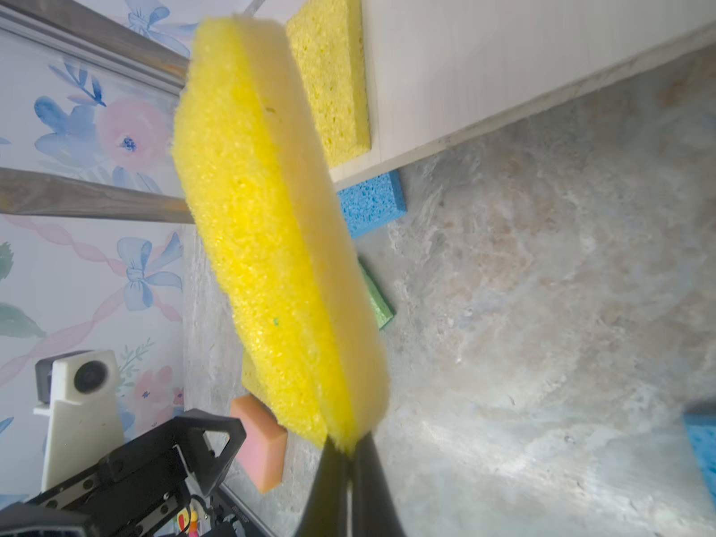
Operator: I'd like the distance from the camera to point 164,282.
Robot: roughly 25.8 inches
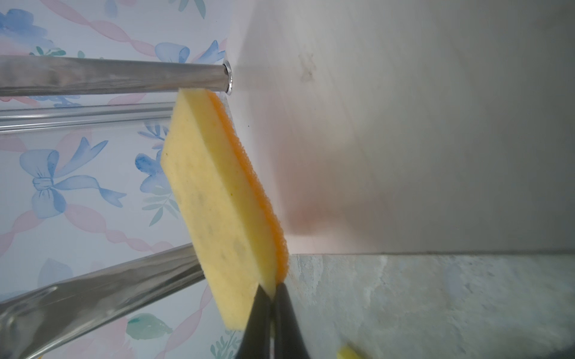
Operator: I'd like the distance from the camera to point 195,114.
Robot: roughly 3.7 inches
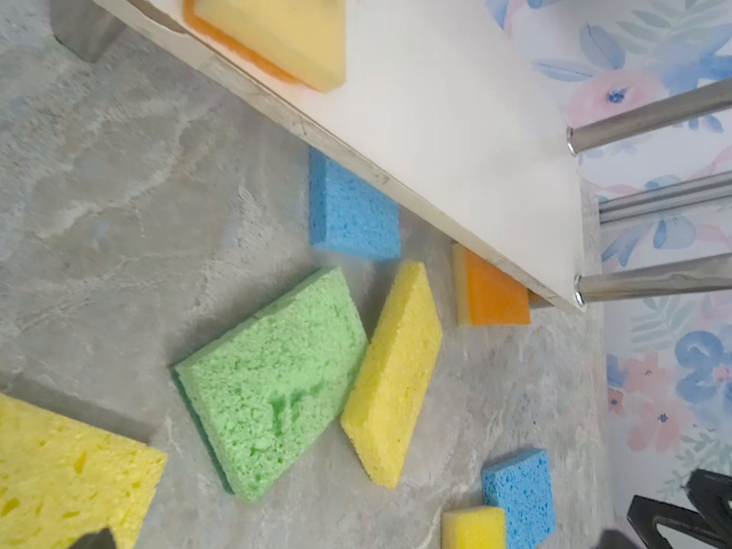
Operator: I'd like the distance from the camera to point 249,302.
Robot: roughly 10.7 inches
